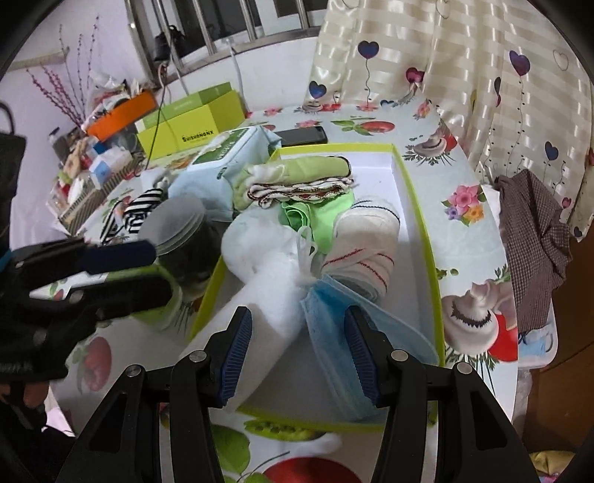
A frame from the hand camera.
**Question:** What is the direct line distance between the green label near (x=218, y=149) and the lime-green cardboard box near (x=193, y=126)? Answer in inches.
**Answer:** Around 11.4 in

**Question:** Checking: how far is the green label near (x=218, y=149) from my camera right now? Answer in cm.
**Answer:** Around 24.0 cm

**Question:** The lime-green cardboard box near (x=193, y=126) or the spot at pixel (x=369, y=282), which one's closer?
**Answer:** The spot at pixel (x=369, y=282)

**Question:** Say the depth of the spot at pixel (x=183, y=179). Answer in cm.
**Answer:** Around 22.9 cm

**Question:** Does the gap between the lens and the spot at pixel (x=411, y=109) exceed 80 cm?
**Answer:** No

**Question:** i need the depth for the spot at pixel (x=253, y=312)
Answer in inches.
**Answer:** Around 4.9 in

